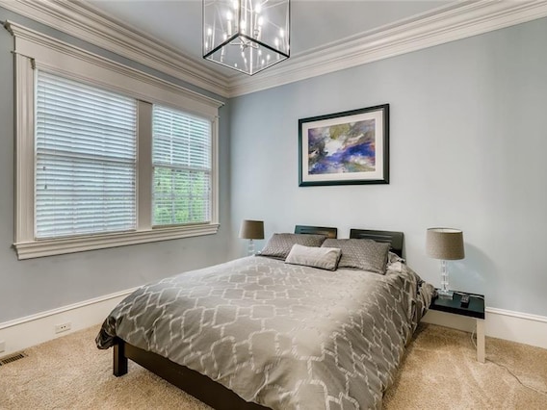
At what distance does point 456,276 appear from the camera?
2789mm

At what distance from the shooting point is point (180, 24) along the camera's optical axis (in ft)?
10.0

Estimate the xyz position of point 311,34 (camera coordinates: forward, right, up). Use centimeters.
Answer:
(316, 42, 186)

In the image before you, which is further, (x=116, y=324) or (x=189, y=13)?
(x=189, y=13)

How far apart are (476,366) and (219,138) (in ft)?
12.9

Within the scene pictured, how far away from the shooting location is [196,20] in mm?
2988

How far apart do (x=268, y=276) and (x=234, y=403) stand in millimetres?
1047

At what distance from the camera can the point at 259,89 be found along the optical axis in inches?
166

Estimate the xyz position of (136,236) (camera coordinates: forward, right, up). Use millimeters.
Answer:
(3384, -1556, -357)

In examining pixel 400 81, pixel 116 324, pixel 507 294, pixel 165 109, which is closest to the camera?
pixel 116 324

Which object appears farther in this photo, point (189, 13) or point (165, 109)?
point (165, 109)

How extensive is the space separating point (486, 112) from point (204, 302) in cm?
294

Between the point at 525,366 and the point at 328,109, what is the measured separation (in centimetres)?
305

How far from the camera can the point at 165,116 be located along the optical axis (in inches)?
146

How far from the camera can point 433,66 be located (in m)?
2.92

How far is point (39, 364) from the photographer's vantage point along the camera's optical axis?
2.30m

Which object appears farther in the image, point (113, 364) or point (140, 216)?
point (140, 216)

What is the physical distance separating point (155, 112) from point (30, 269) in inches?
81.7

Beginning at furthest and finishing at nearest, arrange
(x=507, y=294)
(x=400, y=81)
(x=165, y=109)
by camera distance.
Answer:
(x=165, y=109) > (x=400, y=81) > (x=507, y=294)

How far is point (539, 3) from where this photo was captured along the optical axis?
2.42 metres

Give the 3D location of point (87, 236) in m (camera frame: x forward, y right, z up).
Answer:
(2.96, -1.84, -0.31)

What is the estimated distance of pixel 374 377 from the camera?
1518mm

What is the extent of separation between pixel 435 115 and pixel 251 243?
2656mm
